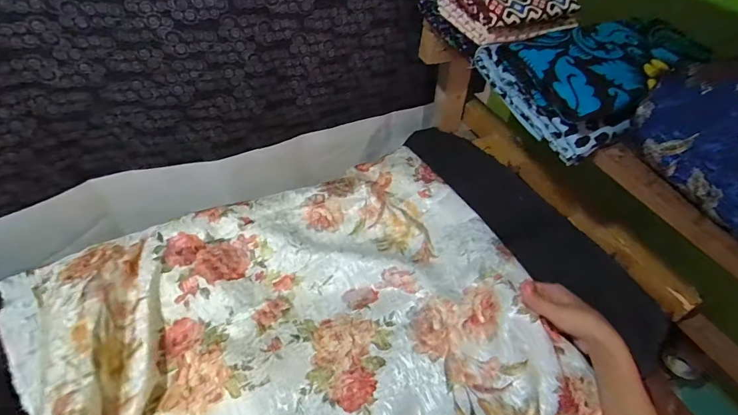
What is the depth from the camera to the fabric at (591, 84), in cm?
54.6
